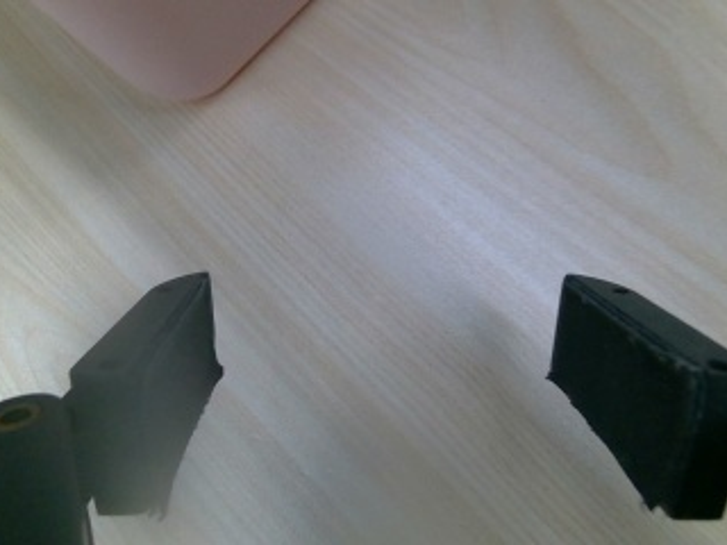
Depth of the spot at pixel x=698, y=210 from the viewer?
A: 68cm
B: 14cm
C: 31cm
B
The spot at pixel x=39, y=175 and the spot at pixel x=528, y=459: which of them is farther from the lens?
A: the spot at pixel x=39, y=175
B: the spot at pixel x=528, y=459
A
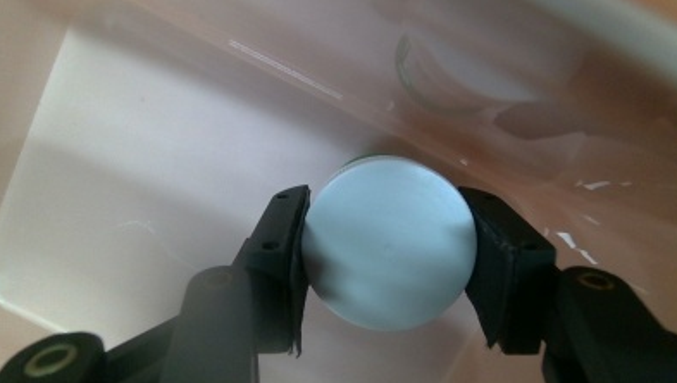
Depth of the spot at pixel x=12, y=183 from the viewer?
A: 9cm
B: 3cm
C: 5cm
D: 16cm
D
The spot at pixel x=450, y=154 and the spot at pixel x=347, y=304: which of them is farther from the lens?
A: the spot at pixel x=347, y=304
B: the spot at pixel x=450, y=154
B
